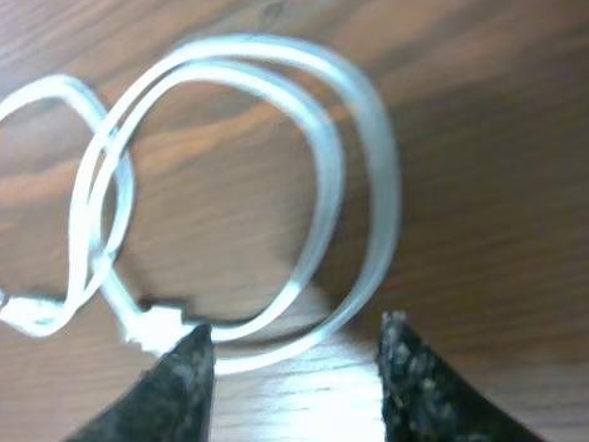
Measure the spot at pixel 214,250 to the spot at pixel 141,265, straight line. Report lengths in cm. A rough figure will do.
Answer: Roughly 3 centimeters in a straight line.
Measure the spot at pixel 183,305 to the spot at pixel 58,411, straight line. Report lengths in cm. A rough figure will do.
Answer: Roughly 8 centimeters in a straight line.
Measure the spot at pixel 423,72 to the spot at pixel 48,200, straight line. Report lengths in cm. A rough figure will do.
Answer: Roughly 16 centimeters in a straight line.
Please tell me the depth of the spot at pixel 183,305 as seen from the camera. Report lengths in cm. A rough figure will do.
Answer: Somewhere near 15 centimeters.
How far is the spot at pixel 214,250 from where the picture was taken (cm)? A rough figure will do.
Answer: Depth: 14 centimeters.
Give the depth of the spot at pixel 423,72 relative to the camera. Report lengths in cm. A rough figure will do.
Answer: It's about 12 centimeters away.
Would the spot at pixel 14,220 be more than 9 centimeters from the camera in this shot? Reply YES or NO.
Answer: YES
